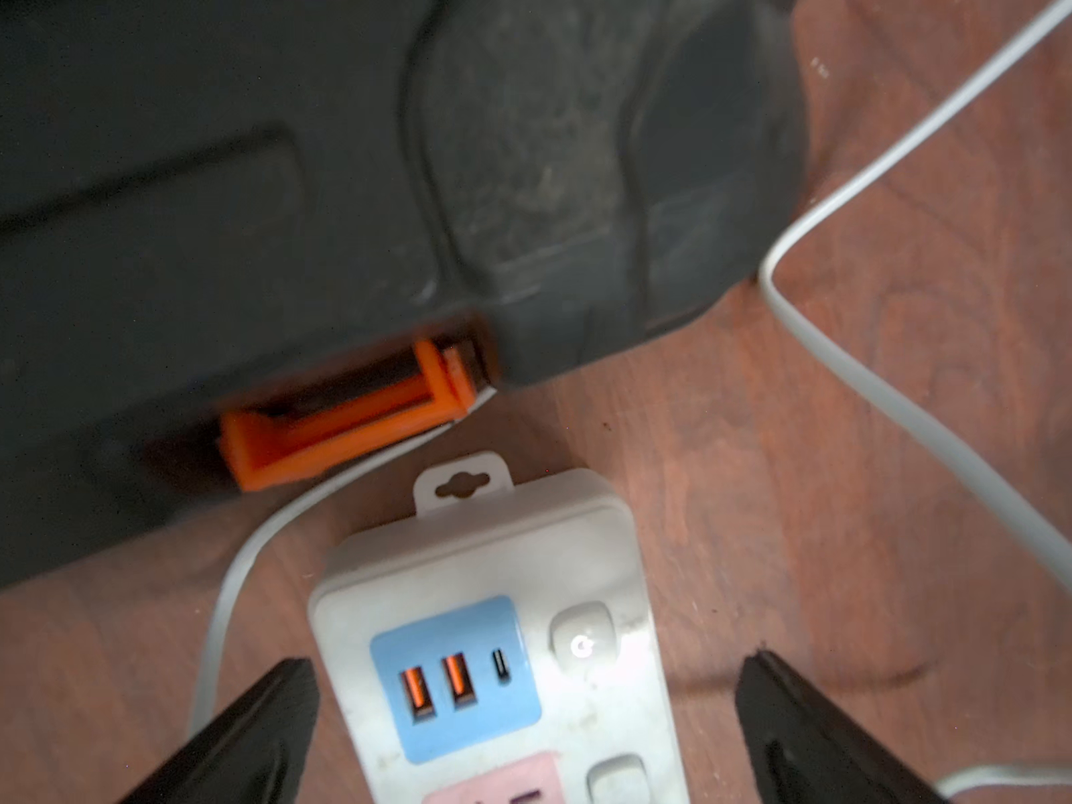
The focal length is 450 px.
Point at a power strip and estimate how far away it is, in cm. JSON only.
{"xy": [480, 615], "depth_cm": 10.9}
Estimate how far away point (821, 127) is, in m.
0.124
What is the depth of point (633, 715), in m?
0.121
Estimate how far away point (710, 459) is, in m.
0.136
